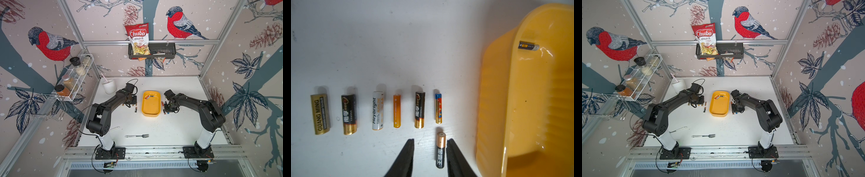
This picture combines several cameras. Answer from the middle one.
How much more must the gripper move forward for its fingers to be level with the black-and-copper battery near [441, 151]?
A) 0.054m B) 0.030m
B) 0.030m
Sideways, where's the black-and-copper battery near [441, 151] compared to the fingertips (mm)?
right by 14mm
